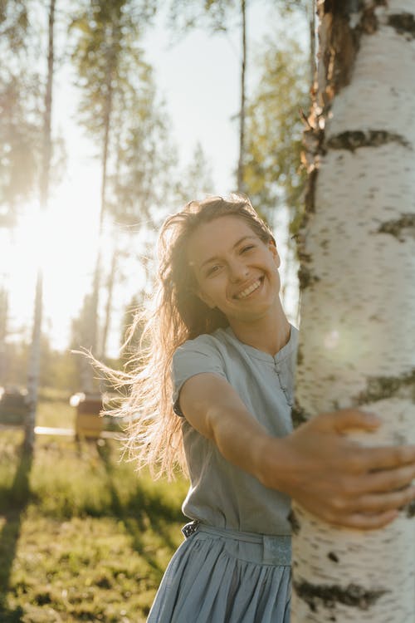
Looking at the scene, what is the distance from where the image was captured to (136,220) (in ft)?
64.4

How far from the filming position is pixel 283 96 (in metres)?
11.7

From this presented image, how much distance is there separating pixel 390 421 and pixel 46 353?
41.2 m

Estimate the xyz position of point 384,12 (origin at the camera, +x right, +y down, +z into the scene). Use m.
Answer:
(0.32, -0.53, 1.08)

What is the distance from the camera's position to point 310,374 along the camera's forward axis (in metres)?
1.09

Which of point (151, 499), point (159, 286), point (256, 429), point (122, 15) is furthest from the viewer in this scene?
point (122, 15)

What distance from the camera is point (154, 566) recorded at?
202 inches

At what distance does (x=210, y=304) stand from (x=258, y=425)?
97 centimetres

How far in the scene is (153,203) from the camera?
68.3ft

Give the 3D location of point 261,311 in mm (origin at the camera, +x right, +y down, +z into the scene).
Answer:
(178, 1, 1973)

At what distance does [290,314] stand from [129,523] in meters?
17.9

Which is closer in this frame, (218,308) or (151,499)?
(218,308)

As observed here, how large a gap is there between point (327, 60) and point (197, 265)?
968 mm

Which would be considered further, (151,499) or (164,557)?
(151,499)

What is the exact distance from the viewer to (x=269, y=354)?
2.04 m

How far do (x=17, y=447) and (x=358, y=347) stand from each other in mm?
10022

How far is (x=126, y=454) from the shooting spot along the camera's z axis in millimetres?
10594

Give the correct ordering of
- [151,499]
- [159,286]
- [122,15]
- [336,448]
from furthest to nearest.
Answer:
[122,15], [151,499], [159,286], [336,448]

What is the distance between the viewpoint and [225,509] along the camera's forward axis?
1.86m

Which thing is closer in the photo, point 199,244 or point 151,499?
point 199,244

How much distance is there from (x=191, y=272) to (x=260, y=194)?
56.0ft

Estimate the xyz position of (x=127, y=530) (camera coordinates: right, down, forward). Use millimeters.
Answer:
(-810, 2211, 6094)

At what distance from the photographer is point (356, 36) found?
109cm
